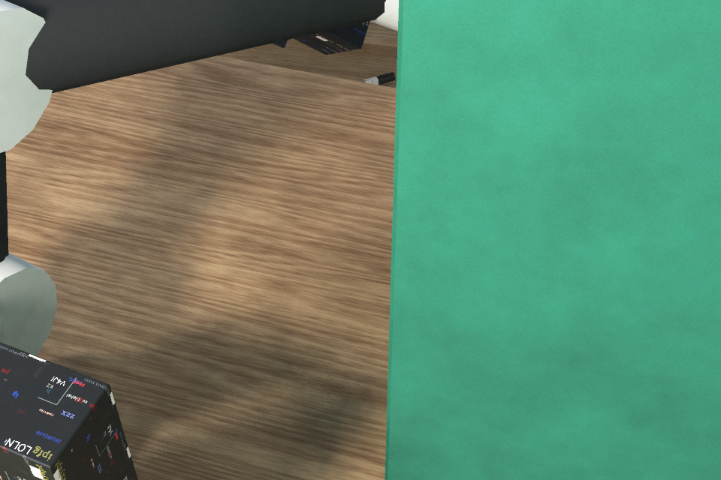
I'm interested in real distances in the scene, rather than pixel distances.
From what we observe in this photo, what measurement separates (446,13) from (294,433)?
1.969 feet

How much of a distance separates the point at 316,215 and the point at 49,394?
0.532 metres

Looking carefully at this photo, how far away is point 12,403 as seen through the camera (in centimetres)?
60.2

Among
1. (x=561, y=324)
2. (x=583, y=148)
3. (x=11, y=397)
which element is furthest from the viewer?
(x=11, y=397)

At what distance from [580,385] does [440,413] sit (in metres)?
0.085

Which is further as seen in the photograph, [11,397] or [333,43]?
[333,43]

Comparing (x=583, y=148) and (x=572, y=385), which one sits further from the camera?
(x=572, y=385)

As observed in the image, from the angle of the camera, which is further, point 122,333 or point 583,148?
point 122,333

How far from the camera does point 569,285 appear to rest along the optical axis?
49.3 cm

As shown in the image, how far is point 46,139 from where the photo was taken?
3.891 feet

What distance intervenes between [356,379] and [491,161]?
554mm

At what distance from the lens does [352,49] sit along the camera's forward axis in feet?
3.475

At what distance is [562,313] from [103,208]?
707 millimetres

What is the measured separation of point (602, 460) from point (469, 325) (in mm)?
120

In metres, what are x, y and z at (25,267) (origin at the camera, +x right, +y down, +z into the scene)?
(-0.232, 0.019, 0.769)

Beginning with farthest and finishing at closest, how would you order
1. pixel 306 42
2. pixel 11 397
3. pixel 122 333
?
pixel 306 42, pixel 122 333, pixel 11 397

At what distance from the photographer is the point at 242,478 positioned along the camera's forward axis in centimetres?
91.5

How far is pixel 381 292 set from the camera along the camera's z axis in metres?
1.045

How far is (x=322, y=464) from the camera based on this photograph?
0.923 meters

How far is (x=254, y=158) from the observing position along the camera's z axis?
1.166 metres

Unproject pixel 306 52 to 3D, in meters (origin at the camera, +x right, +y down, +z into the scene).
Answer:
(-0.114, -0.393, 2.331)

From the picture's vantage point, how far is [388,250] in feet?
3.544

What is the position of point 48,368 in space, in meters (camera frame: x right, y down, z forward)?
(-0.173, 0.071, 0.617)
